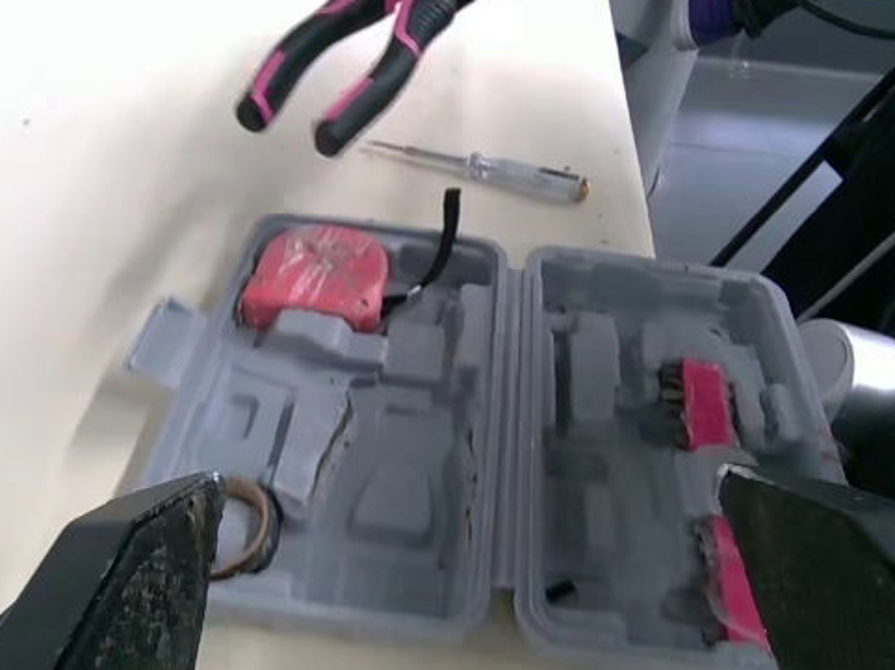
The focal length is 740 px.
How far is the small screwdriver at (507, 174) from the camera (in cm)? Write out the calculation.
Actual size ≈ 12.9 cm
Endpoints: (369, 145), (587, 192)
Size in pixels = √((587 - 369)² + (192 - 145)²) = 223 px
Distance from the camera = focal length · actual size / size in pixels = 740 · 12.9 / 223 = 42.8 cm
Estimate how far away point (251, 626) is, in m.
0.235
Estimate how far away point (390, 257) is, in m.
0.339
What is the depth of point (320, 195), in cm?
39.5
